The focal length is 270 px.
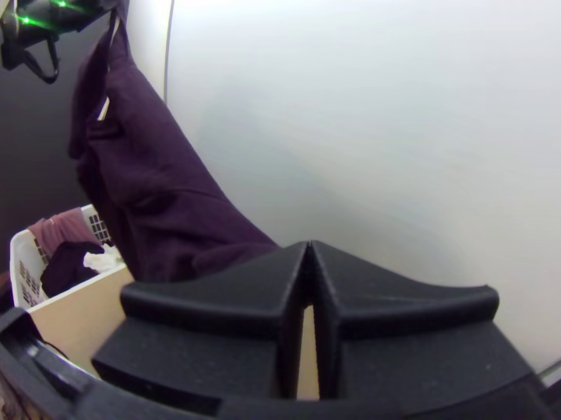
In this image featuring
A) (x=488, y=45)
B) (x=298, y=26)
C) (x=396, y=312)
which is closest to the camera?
(x=396, y=312)

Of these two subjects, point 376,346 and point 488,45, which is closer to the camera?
point 376,346

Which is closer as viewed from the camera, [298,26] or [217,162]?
[298,26]

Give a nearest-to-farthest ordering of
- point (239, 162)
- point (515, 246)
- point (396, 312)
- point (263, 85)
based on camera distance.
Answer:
point (396, 312), point (515, 246), point (263, 85), point (239, 162)

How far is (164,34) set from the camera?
2.620ft

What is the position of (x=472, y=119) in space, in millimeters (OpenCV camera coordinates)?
(327, -149, 352)

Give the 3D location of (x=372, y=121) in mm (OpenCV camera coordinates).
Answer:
(176, -168, 472)

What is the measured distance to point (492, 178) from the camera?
1.193 ft

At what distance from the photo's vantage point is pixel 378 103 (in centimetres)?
45.1

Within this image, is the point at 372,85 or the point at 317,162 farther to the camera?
the point at 317,162

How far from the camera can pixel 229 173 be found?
2.589 ft

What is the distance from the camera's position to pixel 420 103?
0.401 meters

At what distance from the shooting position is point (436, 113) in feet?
1.278

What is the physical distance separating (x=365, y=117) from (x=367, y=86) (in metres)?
0.061

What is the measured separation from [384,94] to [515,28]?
0.293m

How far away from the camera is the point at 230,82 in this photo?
0.660 meters

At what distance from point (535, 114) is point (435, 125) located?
0.197 metres

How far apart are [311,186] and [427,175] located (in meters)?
0.269

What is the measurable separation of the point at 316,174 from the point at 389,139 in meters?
0.189

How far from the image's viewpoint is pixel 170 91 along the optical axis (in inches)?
33.69

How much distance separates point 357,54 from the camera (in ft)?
1.429

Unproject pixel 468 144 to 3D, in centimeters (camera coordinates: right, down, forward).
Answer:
(32.7, -10.8, 37.3)

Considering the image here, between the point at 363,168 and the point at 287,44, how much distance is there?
0.327m
